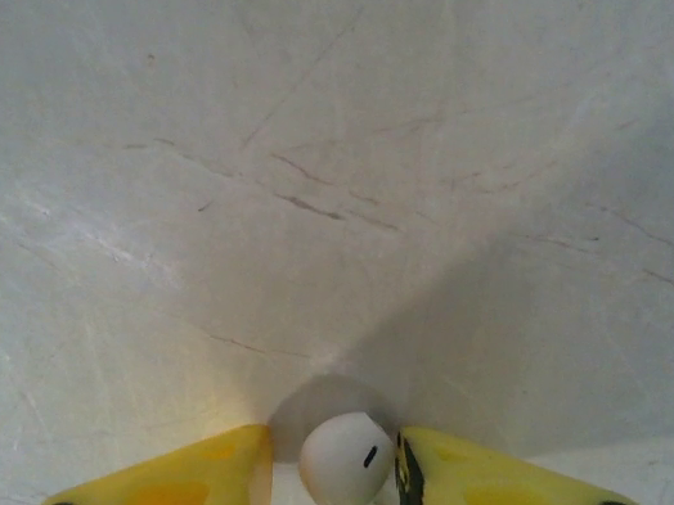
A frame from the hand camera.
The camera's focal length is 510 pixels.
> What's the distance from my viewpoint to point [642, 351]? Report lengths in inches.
It's roughly 3in from the lens.
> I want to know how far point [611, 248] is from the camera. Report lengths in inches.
Roughly 3in from the viewpoint.
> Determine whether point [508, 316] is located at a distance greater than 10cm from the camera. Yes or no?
No.
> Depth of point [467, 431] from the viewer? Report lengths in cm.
That's 9cm.
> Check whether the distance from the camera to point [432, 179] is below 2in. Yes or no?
No.
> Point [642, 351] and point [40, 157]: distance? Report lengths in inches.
They're about 4in apart.
